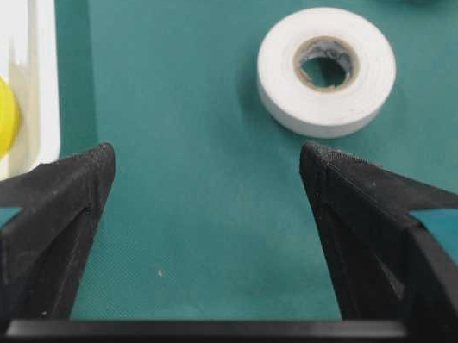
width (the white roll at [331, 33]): 7.6 centimeters
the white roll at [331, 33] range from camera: 31.7 centimeters
